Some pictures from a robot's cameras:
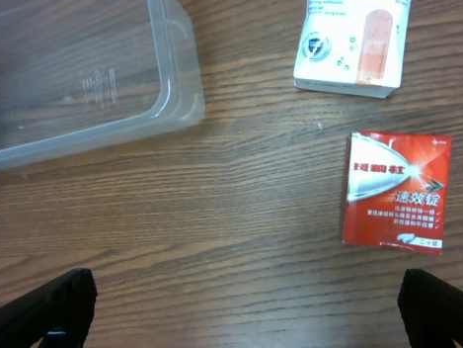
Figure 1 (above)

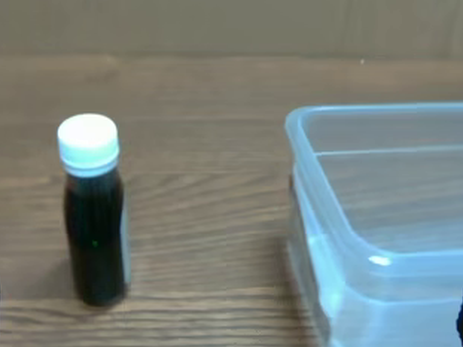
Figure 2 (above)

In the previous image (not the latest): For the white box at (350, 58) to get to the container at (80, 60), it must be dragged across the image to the left.
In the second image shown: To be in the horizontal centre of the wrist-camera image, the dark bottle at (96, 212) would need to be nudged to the right.
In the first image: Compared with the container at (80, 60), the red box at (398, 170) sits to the right in the photo.
